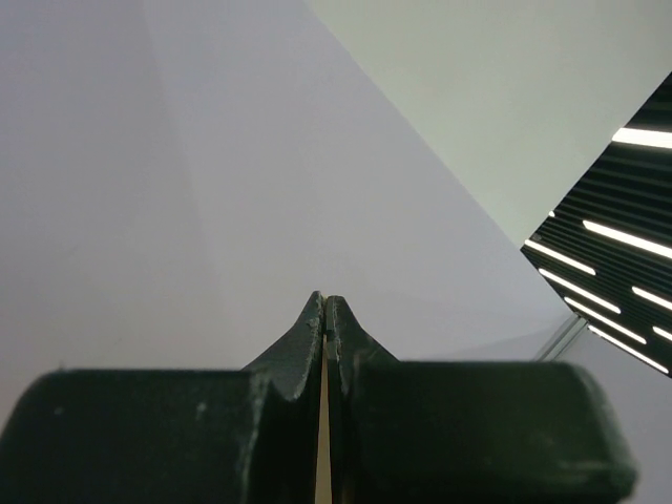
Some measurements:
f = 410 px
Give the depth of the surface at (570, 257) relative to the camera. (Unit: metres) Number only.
3.71
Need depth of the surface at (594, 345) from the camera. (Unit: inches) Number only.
37
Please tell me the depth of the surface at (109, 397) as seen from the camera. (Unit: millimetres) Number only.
33
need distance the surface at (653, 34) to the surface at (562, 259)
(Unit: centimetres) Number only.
320
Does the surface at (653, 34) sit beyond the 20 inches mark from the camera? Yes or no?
yes
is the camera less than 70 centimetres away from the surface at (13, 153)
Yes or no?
yes
